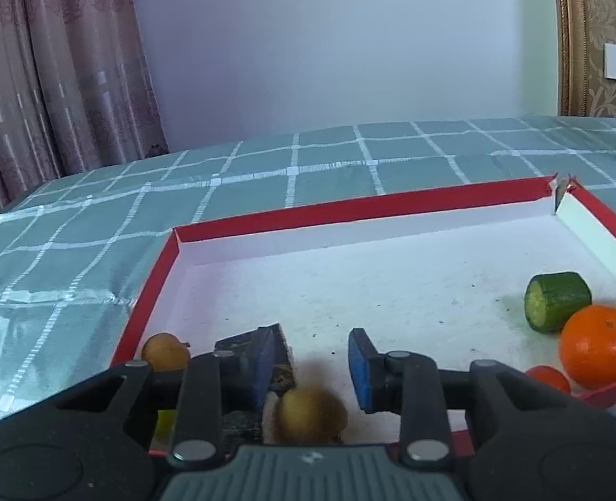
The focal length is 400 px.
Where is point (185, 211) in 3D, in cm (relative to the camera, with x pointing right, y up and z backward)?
(-12.5, 3.9, -39.3)

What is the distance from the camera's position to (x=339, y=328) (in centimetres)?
22.4

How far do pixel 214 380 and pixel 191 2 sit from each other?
1.231 meters

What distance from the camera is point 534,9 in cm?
76.5

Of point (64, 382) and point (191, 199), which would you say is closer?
point (64, 382)

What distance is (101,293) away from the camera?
284 millimetres

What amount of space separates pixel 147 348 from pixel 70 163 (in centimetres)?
92.3

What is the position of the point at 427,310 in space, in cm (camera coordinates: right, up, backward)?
(7.0, -3.5, -22.6)

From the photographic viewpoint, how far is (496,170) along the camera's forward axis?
39.0 centimetres

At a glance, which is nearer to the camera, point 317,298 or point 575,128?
point 317,298

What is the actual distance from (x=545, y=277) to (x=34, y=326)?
353mm

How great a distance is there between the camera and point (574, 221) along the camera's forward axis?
0.874ft

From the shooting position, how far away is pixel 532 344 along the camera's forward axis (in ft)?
0.622

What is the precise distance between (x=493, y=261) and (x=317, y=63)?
0.934 metres

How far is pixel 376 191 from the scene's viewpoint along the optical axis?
1.245ft

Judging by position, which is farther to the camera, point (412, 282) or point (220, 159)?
point (220, 159)

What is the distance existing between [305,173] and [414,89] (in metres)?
0.712

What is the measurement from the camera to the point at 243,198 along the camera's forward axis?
400 millimetres

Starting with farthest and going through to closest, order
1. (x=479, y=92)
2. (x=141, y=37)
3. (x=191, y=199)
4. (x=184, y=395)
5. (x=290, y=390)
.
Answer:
(x=141, y=37)
(x=479, y=92)
(x=191, y=199)
(x=290, y=390)
(x=184, y=395)

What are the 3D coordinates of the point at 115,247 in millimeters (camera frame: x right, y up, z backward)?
(-183, 2, -347)

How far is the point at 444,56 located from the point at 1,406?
1.104 m

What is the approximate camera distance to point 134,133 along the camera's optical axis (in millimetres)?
1162

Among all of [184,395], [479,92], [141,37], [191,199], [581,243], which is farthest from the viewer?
[141,37]
